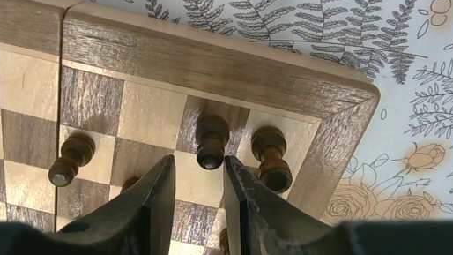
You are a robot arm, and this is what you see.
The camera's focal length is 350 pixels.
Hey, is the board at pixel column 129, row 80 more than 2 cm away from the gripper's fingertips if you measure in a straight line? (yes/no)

Yes

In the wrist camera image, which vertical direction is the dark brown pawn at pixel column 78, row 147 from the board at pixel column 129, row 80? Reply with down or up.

down

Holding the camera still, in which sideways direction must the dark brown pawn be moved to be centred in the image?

right

